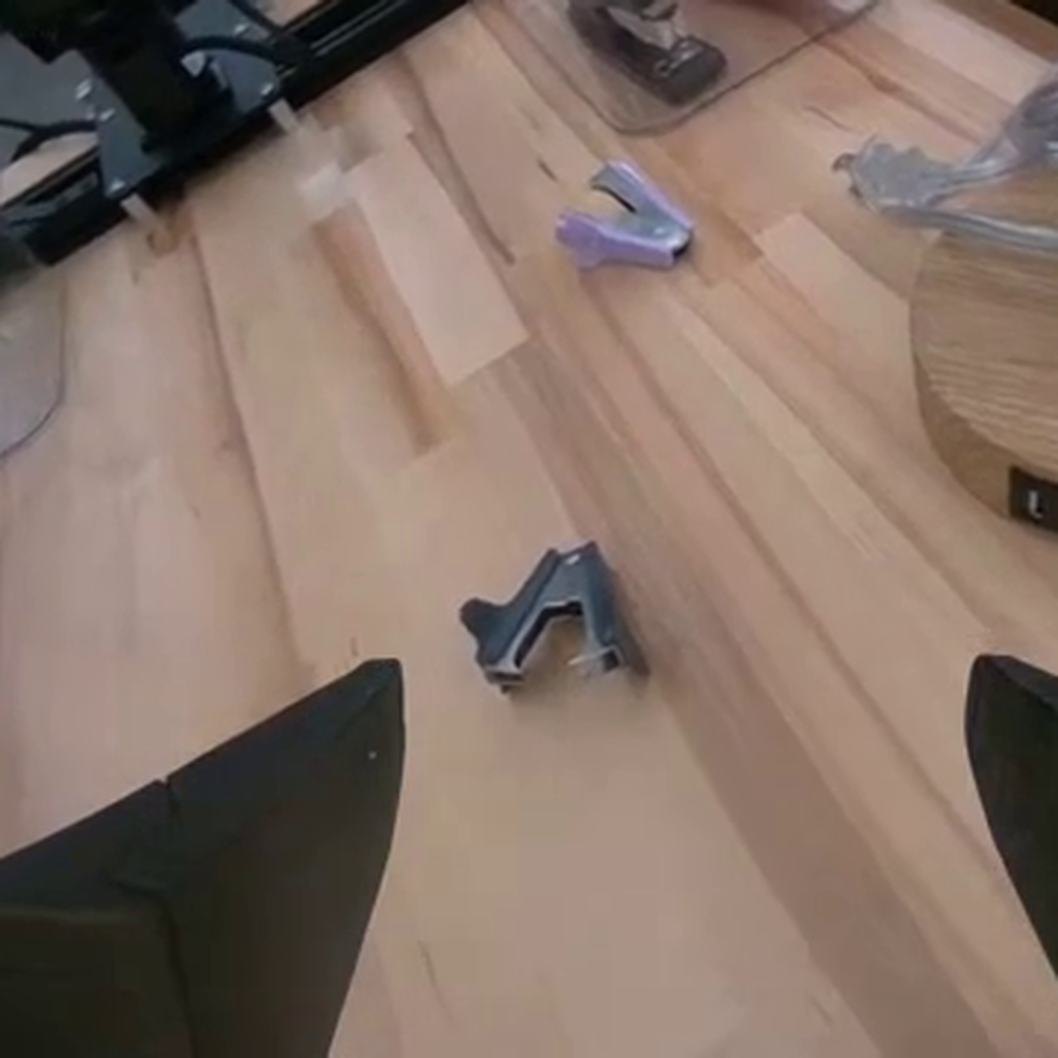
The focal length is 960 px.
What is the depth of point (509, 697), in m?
0.31
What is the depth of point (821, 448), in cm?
32.1
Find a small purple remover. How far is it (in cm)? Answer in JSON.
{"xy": [642, 239], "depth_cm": 39.2}
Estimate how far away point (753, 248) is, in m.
0.39
